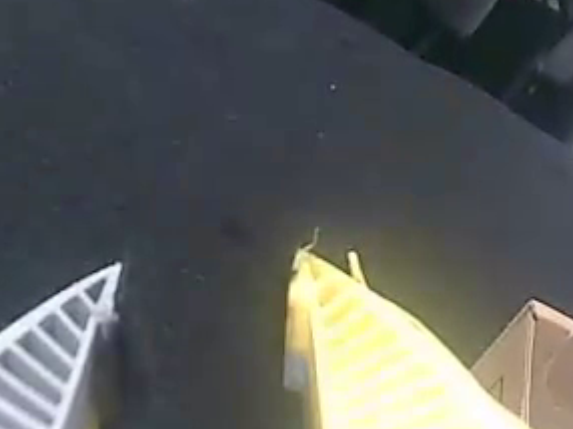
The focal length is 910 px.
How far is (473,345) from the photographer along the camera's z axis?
12.38 inches

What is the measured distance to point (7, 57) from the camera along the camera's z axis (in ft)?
0.99

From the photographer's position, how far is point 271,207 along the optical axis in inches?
12.38

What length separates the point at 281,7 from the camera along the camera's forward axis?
1.337 ft

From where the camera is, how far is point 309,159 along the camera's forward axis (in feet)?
1.12

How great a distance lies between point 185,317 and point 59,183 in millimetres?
57

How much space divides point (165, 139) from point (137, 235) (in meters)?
0.05

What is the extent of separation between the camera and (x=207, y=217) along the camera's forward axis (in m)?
0.30

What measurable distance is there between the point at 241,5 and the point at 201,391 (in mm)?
199

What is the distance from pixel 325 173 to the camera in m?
0.34

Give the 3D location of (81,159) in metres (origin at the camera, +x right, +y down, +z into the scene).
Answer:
(-0.066, -0.017, 0.288)

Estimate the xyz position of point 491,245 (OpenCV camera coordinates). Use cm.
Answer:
(7.8, 1.1, 35.8)

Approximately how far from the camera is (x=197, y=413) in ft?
0.81

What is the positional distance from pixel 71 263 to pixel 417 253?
0.13m

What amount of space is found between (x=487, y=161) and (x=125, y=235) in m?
0.18

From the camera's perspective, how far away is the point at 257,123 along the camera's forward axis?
342mm

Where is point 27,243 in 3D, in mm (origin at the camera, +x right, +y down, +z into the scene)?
(-74, 8, 257)

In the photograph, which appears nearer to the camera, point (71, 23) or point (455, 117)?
point (71, 23)

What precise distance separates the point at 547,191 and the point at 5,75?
0.769 feet
